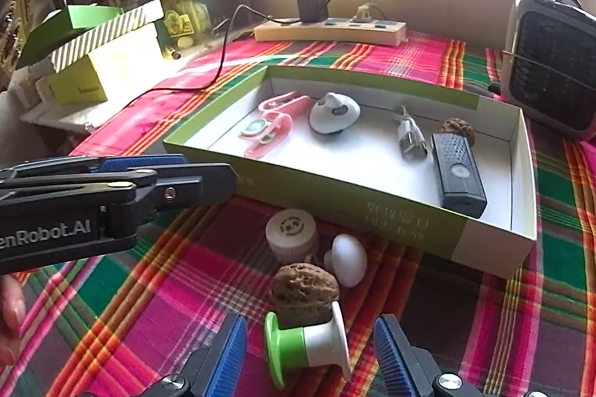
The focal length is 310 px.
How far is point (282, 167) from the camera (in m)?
0.16
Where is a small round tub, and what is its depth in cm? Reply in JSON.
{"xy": [292, 231], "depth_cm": 16.0}
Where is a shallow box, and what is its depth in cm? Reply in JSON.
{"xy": [488, 247], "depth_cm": 13.4}
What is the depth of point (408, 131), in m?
0.21
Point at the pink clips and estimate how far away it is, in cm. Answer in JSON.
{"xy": [272, 124], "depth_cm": 22.3}
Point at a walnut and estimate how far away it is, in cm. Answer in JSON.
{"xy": [305, 293], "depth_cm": 13.1}
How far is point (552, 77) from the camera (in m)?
0.19
